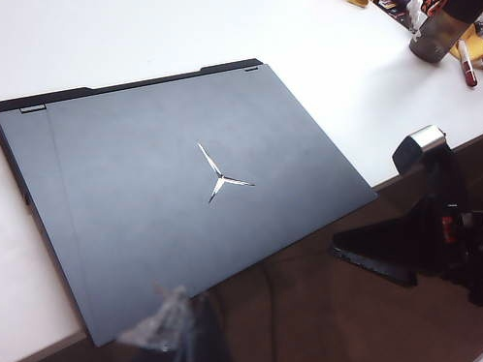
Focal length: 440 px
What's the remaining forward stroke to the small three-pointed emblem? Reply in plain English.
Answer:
I'd say 33.3 centimeters.
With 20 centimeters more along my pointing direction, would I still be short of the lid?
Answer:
yes
